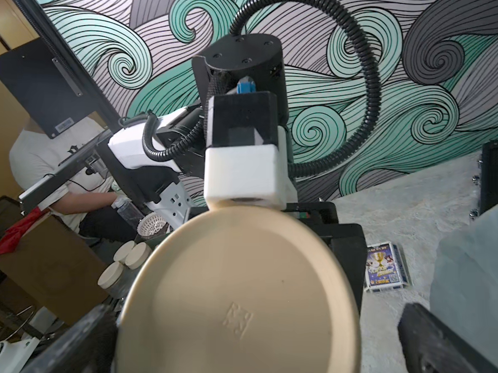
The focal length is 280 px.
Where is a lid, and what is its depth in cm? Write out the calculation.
Position in the image: (239, 337)
Edges: (123, 309), (356, 309)
Span in pixels = 356 − 123 = 233 px
Physical span ≈ 7.9 cm
Distance = focal length × physical span / span in pixels = 280 × 7.9 / 233 = 9.5 cm
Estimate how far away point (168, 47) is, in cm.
69.0
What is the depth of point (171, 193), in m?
0.516
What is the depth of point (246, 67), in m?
0.190
